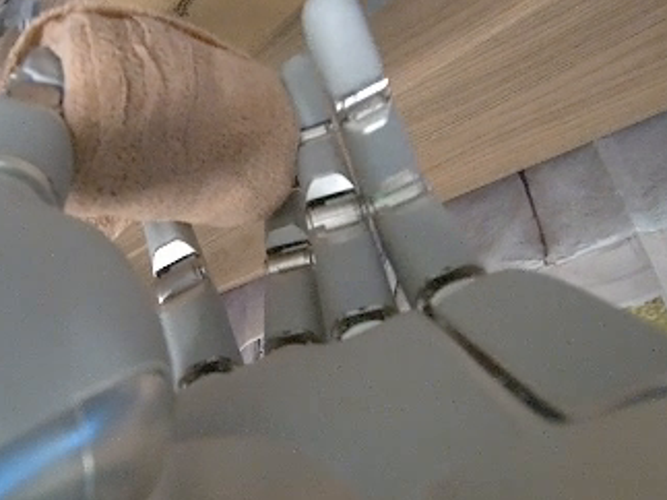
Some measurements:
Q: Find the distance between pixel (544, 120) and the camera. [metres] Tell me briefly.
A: The image puts pixel (544, 120) at a depth of 0.544 m.
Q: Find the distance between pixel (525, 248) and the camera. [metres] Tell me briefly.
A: The image puts pixel (525, 248) at a depth of 0.553 m.
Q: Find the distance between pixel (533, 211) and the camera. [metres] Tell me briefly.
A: The image puts pixel (533, 211) at a depth of 0.572 m.
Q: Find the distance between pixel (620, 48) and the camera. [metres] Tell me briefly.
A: The image puts pixel (620, 48) at a depth of 0.482 m.
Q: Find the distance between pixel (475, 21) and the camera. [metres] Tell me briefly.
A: The image puts pixel (475, 21) at a depth of 0.461 m.
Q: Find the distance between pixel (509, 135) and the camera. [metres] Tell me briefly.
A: The image puts pixel (509, 135) at a depth of 0.560 m.
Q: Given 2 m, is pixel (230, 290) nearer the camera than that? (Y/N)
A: Y
